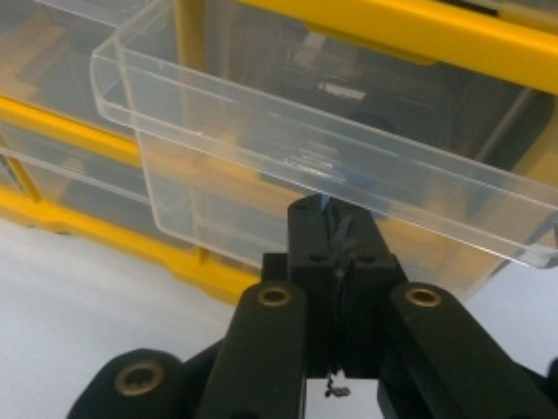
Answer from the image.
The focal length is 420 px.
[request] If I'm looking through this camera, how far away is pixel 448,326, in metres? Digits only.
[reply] 0.065
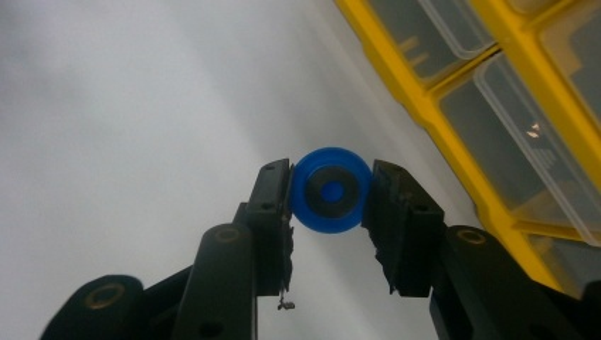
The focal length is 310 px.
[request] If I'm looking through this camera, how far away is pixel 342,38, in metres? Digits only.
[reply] 0.259
